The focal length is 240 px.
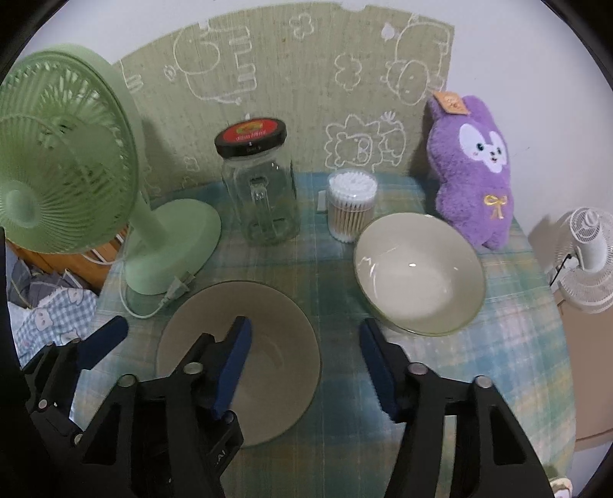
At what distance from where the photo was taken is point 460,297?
185 mm

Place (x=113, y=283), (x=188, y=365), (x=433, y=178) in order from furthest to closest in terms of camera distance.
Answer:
(x=433, y=178), (x=113, y=283), (x=188, y=365)

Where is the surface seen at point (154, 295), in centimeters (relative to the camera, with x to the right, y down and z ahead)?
(-19.4, 4.3, 26.0)

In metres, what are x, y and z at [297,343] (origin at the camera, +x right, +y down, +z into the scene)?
(-0.005, 0.058, 0.161)

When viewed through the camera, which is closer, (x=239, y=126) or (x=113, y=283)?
(x=239, y=126)

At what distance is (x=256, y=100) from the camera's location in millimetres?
259

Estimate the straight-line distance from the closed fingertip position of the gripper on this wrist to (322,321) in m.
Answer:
0.11

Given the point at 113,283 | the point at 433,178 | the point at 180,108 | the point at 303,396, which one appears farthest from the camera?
the point at 433,178

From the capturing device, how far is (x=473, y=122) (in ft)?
0.67

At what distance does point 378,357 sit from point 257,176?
183mm

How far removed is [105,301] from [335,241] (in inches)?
13.67

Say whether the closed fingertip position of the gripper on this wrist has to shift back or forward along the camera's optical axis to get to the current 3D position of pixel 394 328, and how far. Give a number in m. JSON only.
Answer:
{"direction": "forward", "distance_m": 0.046}

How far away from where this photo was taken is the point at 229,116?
0.898ft

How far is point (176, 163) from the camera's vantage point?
32.9 cm

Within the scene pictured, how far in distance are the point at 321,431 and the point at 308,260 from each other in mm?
184

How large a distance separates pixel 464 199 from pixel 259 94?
0.959ft

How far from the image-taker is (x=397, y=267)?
0.23 metres

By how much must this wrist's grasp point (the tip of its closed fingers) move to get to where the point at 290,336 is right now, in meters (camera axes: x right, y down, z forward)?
(-0.012, 0.018, 0.039)

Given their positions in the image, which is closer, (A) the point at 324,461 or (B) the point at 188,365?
(B) the point at 188,365

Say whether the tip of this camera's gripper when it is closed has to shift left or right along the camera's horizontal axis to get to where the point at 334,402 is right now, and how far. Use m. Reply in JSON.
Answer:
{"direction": "right", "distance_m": 0.025}

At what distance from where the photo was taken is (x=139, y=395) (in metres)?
0.06

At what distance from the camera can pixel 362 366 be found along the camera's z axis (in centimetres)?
20.1

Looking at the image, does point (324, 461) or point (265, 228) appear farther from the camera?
point (265, 228)

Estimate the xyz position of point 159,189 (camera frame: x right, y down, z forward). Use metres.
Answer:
(-0.270, -0.137, 0.366)

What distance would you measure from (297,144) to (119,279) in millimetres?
339

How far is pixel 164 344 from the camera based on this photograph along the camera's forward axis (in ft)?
0.51

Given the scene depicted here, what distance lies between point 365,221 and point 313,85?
0.19 m
